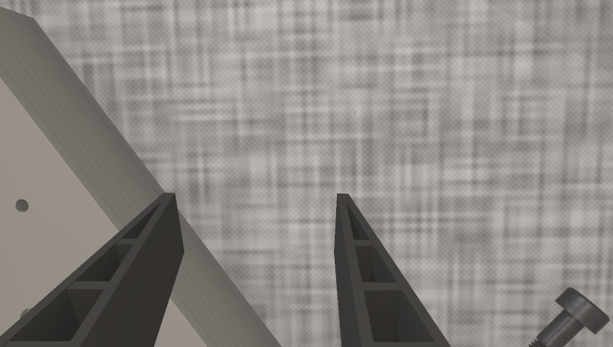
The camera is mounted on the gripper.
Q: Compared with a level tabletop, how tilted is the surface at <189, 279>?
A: Approx. 90 degrees
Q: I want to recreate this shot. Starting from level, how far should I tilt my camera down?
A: Approx. 82 degrees
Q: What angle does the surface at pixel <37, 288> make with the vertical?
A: Approx. 90 degrees
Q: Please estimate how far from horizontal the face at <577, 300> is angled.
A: Approx. 59 degrees
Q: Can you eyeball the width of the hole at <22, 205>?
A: Approx. 0.5cm
